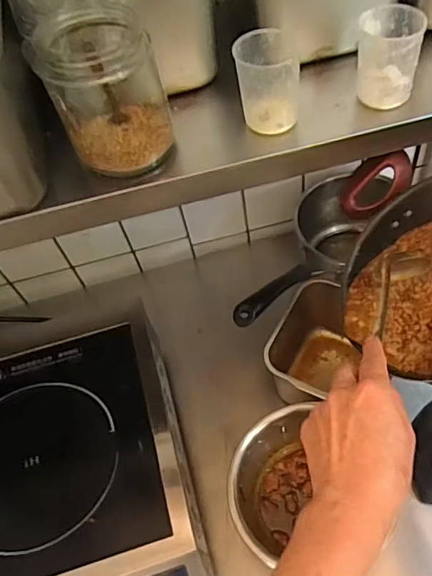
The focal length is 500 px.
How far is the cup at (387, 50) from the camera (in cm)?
42.6
